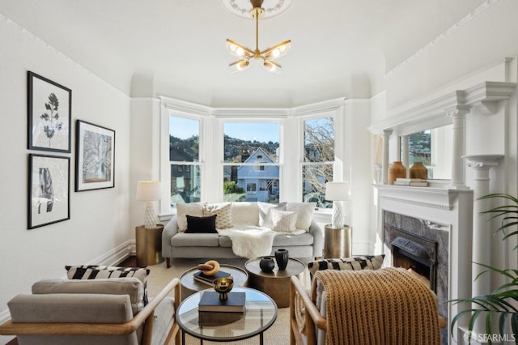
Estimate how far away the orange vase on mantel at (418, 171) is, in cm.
261.5
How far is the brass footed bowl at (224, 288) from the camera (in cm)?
193.3
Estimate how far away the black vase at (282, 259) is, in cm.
277.6
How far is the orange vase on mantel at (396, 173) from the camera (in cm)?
283.6
